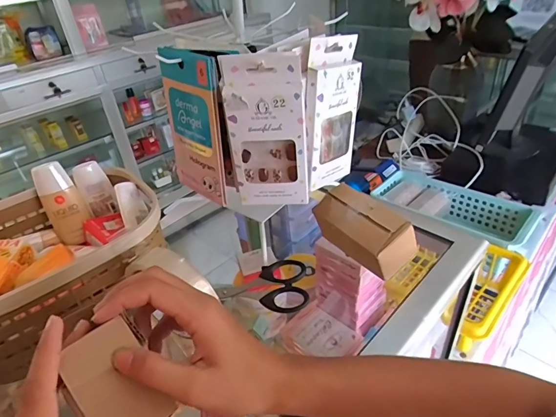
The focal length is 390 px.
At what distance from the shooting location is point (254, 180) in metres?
0.388

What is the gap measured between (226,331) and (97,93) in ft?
5.184

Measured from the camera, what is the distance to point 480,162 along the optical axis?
0.947 metres

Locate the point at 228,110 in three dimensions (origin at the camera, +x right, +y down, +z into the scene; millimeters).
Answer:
(-43, -86, 342)

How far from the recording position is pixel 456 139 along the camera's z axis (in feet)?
3.372

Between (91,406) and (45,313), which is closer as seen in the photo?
(91,406)

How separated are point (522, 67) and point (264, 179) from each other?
2.102 feet

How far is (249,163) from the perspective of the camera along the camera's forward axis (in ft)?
1.252

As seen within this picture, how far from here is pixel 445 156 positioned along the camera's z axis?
105.0 cm

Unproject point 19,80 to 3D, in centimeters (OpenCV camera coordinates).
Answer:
(-92.6, -45.8, 140.1)

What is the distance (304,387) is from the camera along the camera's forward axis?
26.9 cm

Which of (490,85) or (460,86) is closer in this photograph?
(460,86)

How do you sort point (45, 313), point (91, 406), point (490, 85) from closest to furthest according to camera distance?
point (91, 406) → point (45, 313) → point (490, 85)

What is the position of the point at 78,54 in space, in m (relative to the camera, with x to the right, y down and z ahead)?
(-0.820, -0.633, 1.605)

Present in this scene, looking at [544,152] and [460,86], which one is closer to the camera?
[544,152]

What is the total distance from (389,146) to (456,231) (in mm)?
460

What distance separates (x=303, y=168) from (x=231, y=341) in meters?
0.178

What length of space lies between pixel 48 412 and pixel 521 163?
3.368 feet

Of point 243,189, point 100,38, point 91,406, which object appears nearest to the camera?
point 91,406

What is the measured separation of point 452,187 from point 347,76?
550mm

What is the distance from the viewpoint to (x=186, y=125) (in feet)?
1.249

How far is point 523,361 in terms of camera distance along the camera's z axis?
1.378m

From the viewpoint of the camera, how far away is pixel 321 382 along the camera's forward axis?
0.273 meters
